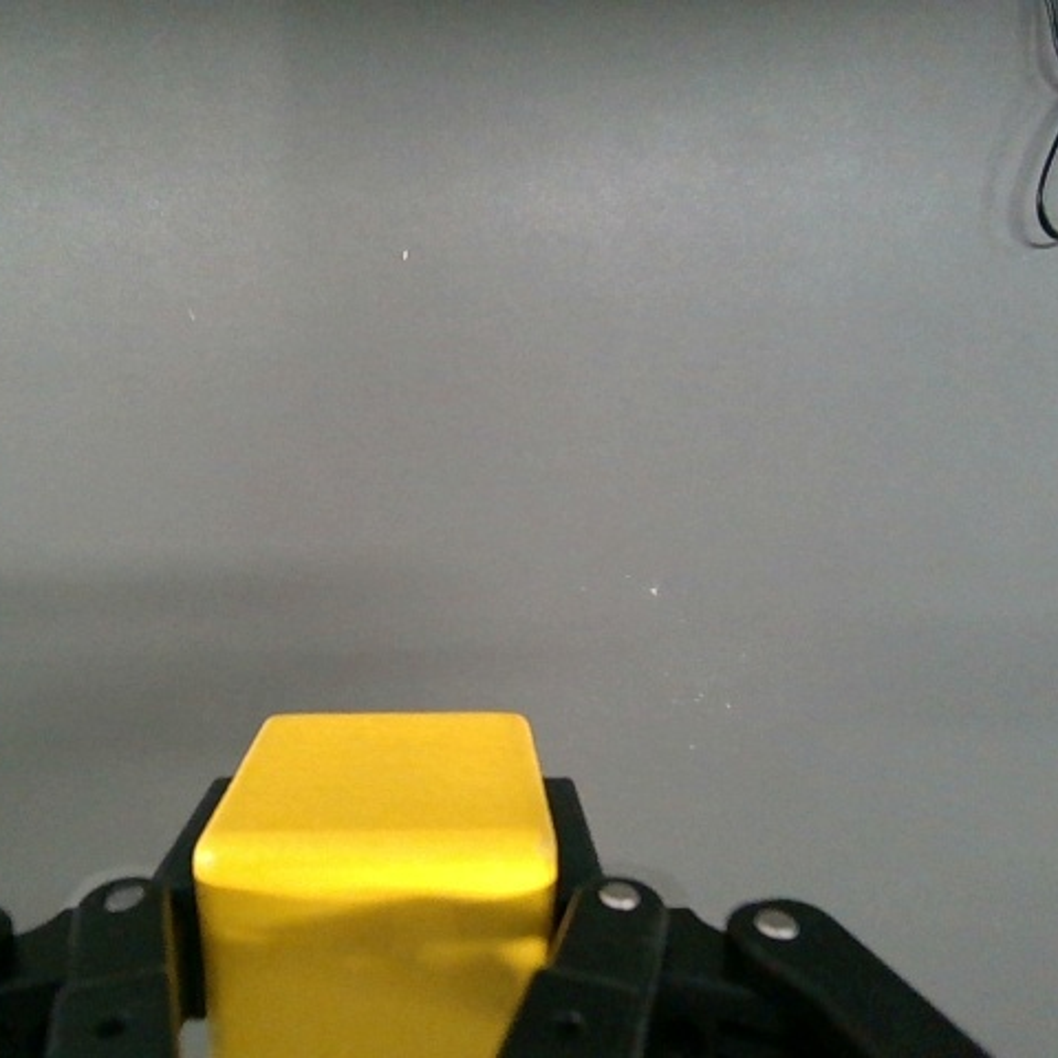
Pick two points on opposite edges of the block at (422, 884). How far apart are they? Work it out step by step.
Actual size ~ 4.8 cm
Edge pixels: (195, 884), (556, 884)
Size in pixels = 556 - 195 = 361 px
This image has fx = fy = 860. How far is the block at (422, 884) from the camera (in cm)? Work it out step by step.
Depth = focal length * actual size / size in pixels = 860 * 4.8 / 361 = 11.4 cm
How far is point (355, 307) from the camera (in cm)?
46.2
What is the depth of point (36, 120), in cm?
44.5
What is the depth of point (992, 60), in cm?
42.4
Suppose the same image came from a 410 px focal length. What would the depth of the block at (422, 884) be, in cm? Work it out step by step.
Depth = focal length * actual size / size in pixels = 410 * 4.8 / 361 = 5.5 cm
